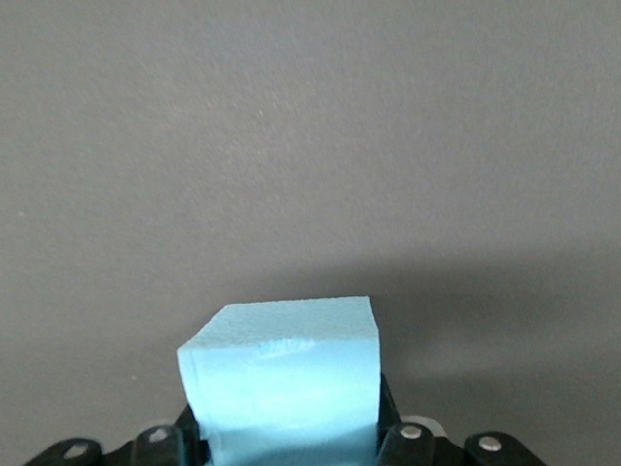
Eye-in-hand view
Tell me if the spot at pixel (163,171) is farther away than the blue block at (288,408).
yes
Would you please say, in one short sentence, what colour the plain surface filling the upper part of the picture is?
The surface is grey.
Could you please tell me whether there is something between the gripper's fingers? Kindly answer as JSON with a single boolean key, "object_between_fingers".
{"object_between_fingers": true}
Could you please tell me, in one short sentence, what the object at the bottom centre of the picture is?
It is a light blue block.
What is the depth value of the spot at pixel (518,259)?
In this image, the depth of the spot at pixel (518,259) is roughly 17.3cm.
